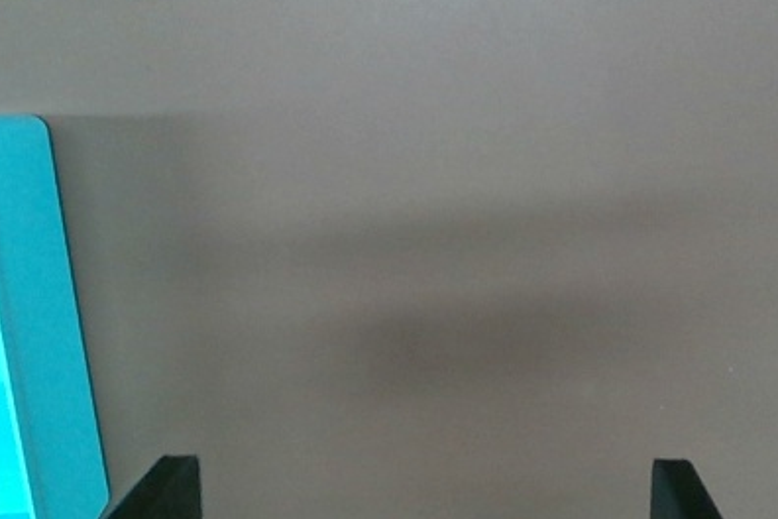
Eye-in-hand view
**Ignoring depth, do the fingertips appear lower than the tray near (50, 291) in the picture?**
Yes.

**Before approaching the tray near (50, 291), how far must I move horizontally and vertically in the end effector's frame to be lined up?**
28.1 centimeters to the left, then 4.2 centimeters down.

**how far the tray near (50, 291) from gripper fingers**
Approx. 44.9 centimeters.

